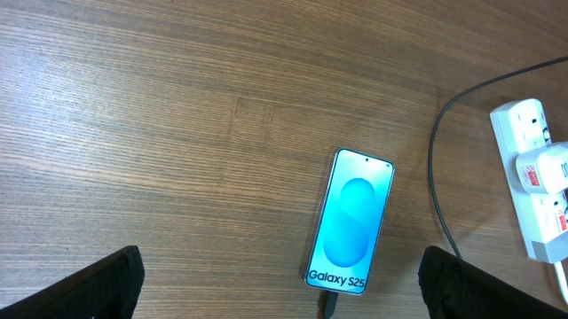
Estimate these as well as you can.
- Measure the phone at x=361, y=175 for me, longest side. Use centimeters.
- about 14.6cm
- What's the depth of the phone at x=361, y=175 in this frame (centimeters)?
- about 30.4cm
